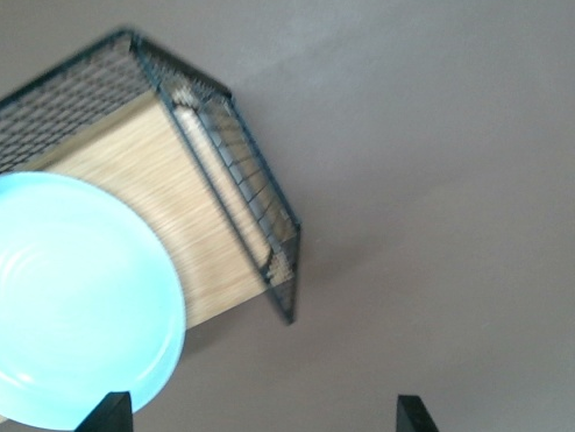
Please tell me the depth of the point at x=460, y=242 as seen from the camera. Roughly is fine.
Approximately 462 mm.
What's the as-the-crow-flies distance from the point at x=320, y=280 to the point at x=156, y=411? Roughly is fine.
Approximately 251 mm.
When you look at this picture and think about how far things are from the camera, which would you say is nearer, the point at x=320, y=280 or the point at x=172, y=119?
The point at x=172, y=119.
